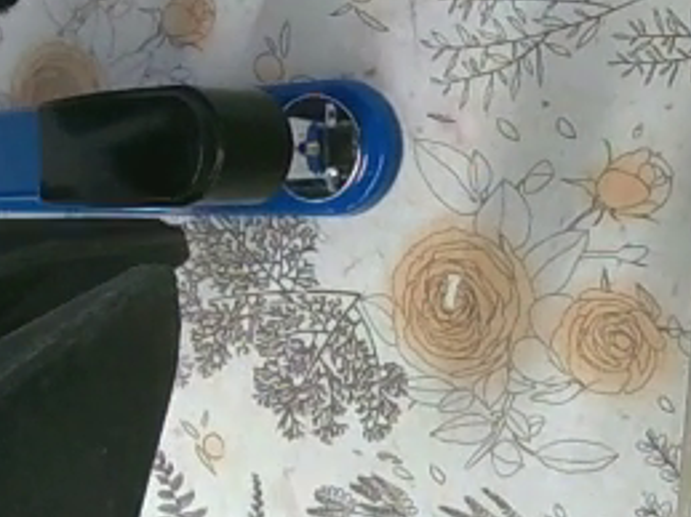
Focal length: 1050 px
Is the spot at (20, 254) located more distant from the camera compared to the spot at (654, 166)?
no
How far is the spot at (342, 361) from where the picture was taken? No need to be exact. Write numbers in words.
twenty-nine centimetres
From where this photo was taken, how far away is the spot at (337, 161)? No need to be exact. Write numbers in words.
twenty-six centimetres
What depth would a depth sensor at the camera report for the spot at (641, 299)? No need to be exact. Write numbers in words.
twenty-five centimetres
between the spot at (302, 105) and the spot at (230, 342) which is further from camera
the spot at (230, 342)
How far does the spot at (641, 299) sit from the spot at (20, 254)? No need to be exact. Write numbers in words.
fourteen centimetres
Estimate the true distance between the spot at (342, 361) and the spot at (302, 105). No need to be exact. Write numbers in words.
seven centimetres
